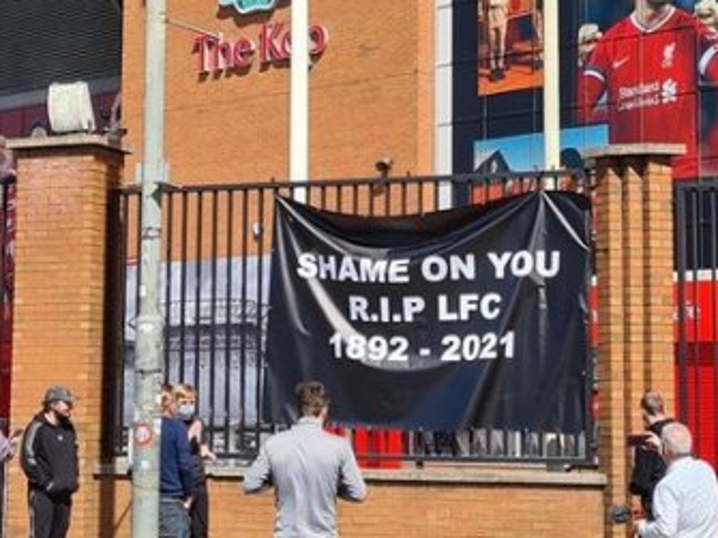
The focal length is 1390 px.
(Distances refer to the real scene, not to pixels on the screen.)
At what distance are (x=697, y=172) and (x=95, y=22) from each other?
59.2ft

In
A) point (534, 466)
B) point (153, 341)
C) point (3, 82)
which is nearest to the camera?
point (153, 341)

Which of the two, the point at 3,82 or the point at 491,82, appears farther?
the point at 3,82

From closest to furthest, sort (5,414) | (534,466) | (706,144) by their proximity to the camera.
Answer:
(534,466)
(5,414)
(706,144)

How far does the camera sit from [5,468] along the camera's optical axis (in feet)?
39.2

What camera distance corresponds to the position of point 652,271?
1042cm

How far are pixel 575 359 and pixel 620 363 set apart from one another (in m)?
0.42

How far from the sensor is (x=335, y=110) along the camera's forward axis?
2872cm

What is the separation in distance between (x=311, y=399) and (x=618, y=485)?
3715mm

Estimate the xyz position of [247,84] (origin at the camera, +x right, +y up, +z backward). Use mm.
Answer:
(-2423, 4013, -30213)

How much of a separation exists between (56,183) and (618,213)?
482 centimetres

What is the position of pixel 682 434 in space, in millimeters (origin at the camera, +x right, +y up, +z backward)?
(1646, -839, -7027)

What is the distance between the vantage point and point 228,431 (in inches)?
461

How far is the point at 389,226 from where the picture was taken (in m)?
11.3

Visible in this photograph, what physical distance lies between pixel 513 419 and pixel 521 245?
1.36 m

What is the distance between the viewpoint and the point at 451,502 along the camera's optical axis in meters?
10.7

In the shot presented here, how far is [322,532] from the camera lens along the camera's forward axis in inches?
283

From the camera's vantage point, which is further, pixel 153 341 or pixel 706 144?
pixel 706 144

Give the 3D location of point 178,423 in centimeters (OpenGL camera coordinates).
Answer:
(-126, -108, -979)

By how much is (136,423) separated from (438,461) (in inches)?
120

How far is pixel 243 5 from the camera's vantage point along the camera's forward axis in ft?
99.4

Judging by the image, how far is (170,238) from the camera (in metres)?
12.1

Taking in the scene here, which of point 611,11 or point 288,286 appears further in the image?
point 611,11
